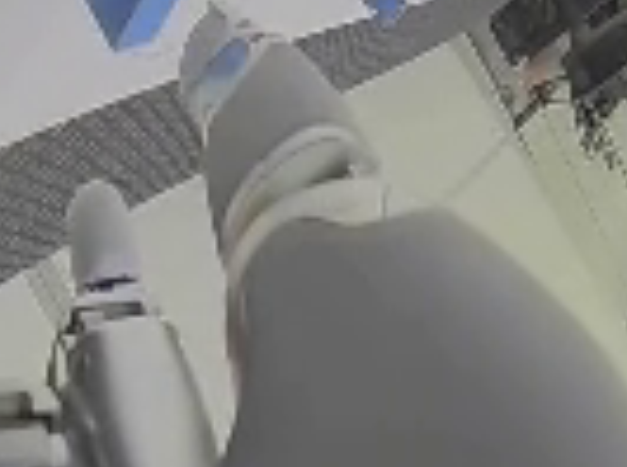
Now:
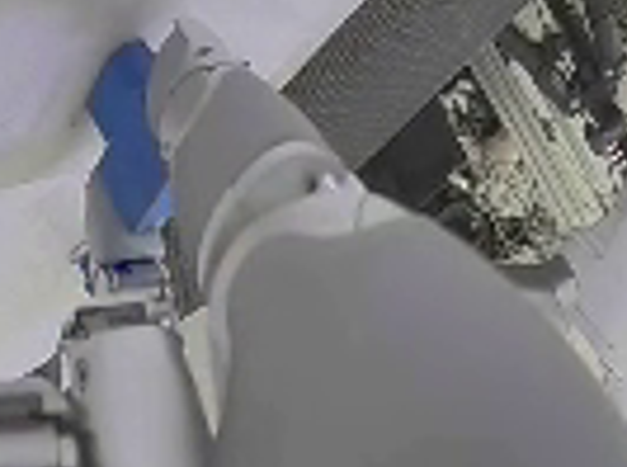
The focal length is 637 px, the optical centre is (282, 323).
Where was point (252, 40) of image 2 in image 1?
out of view
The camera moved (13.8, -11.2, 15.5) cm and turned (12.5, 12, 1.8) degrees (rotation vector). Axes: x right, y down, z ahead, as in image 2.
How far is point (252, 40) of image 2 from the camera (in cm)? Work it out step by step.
Match in image 1: out of view, so can't triangulate
Depth by eye ≈ 18.2 cm
